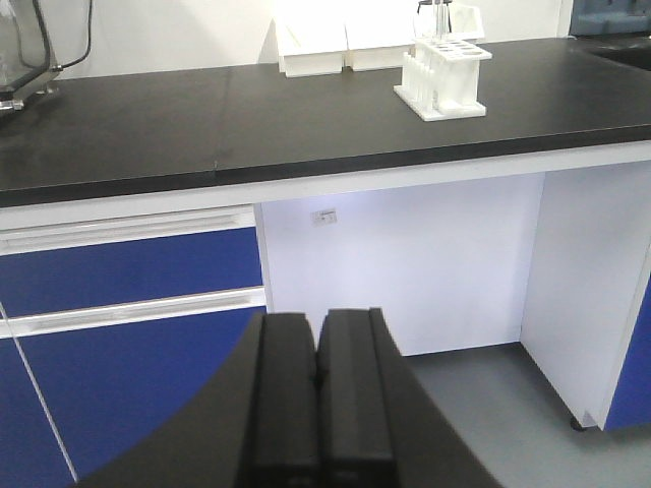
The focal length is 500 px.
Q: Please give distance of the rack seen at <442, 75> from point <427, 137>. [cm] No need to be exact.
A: Roughly 13 centimetres.
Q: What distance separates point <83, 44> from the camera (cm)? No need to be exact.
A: Roughly 125 centimetres.
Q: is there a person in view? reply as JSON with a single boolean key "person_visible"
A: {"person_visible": false}
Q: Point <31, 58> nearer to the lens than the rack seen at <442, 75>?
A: Nope.
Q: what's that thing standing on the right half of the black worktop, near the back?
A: It's a white stand or rack with slots in its top.
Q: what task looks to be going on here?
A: Unclear, gripper is empty and facing a bench
